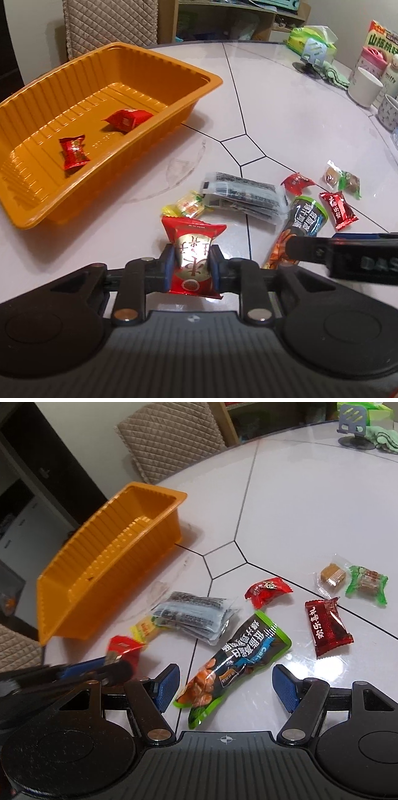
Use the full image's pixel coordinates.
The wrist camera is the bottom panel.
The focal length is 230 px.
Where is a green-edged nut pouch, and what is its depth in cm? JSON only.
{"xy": [235, 662], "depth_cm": 18.2}
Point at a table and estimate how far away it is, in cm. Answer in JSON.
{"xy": [334, 503], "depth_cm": 26.5}
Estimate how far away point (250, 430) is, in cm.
99.0
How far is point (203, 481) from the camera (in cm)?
40.5
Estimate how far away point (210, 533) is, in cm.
31.0
